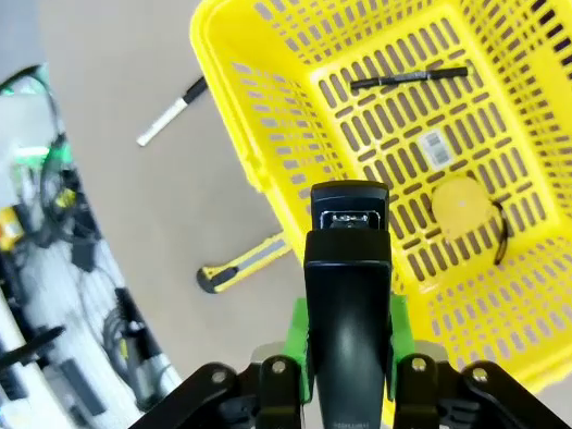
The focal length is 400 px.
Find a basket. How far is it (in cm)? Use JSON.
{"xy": [283, 130], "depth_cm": 30.1}
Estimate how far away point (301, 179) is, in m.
0.29
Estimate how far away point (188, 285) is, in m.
0.47
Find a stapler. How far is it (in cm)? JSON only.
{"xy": [348, 277], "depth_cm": 11.2}
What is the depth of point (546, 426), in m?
0.07
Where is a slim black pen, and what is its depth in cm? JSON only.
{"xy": [411, 78], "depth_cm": 39.6}
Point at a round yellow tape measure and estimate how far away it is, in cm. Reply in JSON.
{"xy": [462, 207], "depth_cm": 39.1}
